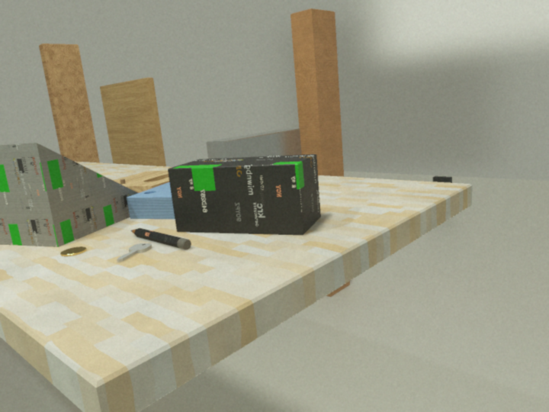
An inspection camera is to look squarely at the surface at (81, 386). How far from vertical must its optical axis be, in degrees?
About 90 degrees

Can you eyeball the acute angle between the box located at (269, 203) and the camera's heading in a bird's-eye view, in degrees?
About 68 degrees

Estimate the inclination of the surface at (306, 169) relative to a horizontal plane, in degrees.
About 90 degrees

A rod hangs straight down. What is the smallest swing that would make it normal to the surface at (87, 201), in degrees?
About 90 degrees

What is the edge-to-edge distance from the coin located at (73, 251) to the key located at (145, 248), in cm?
About 5.0cm

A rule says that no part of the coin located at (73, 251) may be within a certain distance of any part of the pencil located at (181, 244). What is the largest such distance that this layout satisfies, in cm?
About 4.9cm

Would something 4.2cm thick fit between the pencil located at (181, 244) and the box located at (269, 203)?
No

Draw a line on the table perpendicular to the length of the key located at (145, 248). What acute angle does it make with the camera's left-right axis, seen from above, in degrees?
About 20 degrees

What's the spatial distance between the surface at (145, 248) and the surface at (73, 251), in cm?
About 7.8cm

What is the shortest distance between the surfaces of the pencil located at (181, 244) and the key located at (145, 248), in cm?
About 0.8cm

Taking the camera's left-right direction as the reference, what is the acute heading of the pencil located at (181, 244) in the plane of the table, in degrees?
About 43 degrees

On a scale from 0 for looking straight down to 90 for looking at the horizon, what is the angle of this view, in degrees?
About 77 degrees

